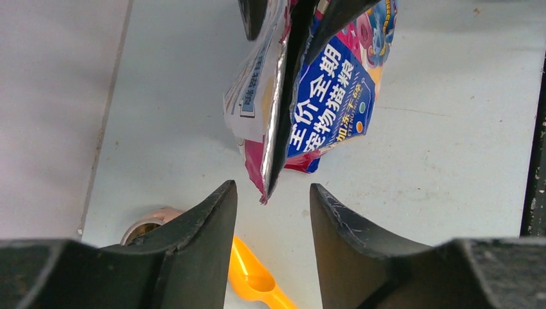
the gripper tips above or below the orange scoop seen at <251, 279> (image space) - Above.
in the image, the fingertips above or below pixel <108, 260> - Above.
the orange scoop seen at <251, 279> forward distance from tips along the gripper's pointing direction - 1.2 in.
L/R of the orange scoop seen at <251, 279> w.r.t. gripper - Left.
